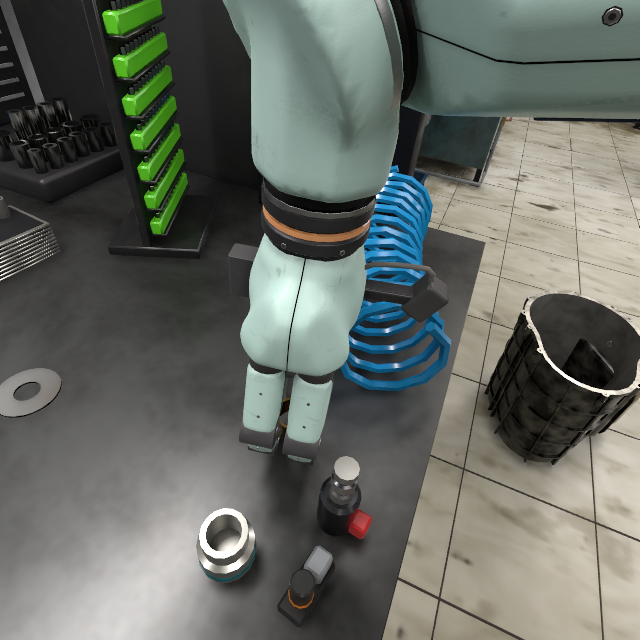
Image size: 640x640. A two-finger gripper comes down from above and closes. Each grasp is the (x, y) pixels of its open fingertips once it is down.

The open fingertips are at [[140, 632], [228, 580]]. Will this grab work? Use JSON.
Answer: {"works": false, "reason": "finger_hits_object"}

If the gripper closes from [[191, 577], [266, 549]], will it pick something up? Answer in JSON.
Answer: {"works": true}

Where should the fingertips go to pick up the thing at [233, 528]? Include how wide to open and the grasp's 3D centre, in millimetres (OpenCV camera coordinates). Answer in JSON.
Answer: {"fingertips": [[182, 567], [270, 534]], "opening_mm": 62, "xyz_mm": [-65, 163, 293]}

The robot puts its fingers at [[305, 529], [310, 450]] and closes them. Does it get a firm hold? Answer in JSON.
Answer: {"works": false, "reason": "slips"}

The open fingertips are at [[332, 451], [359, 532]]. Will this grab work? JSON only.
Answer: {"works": true}

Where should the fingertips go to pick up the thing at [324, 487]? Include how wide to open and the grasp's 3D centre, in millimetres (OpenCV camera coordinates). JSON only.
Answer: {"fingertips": [[313, 526], [379, 470]], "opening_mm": 63, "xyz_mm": [20, 123, 287]}

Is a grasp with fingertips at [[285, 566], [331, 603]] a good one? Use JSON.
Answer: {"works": true}

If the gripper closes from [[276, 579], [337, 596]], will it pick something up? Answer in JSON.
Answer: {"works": true}

